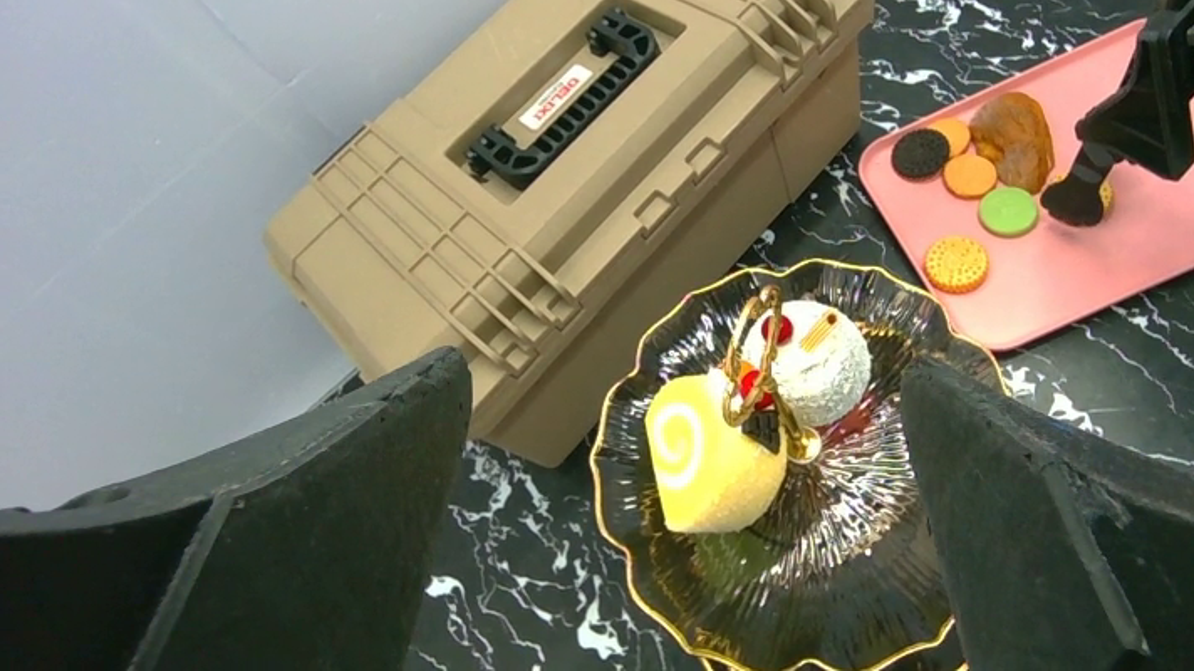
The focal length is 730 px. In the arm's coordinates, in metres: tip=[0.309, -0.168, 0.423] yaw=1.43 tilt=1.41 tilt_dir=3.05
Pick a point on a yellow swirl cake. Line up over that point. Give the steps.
Yellow swirl cake: pixel (720, 470)
Spot straight below the gripper: (793, 523)
Error right in the picture ≈ -0.021 m
Error up in the picture ≈ 0.012 m
Picture right, in the arm's axes = (cos(yaw), sin(yaw)) = (cos(1.43), sin(1.43)) = (0.140, 0.990)
Picture up, in the arm's axes = (-sin(yaw), cos(yaw)) = (-0.990, 0.140)
Move = error right × picture right + error up × picture up = -0.021 × (0.140, 0.990) + 0.012 × (-0.990, 0.140) = (-0.015, -0.019) m
New position = tip + move = (0.309, -0.168) + (-0.015, -0.019) = (0.294, -0.187) m
Length of the move = √((-0.015)² + (-0.019)²) = 0.024 m
Lined up to begin with (within 0.02 m)? 0.024 ≥ 0.02, so no
